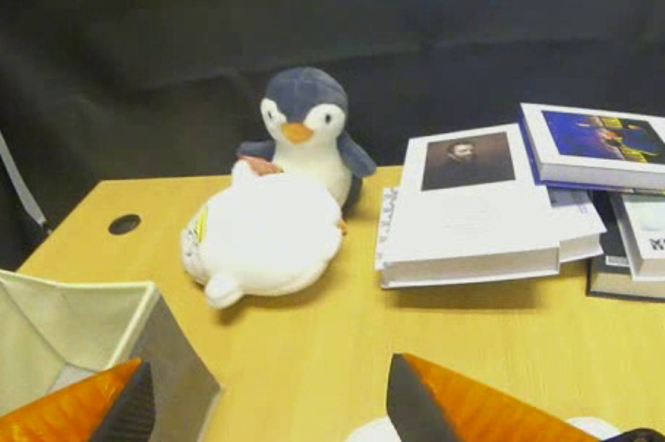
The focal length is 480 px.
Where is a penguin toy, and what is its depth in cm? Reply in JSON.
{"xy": [309, 148], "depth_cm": 58.1}
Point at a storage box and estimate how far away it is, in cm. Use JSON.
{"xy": [30, 334], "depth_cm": 41.6}
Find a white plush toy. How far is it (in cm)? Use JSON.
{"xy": [264, 231], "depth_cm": 49.8}
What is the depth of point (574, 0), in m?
0.585
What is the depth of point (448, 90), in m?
0.742
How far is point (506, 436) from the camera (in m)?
0.089
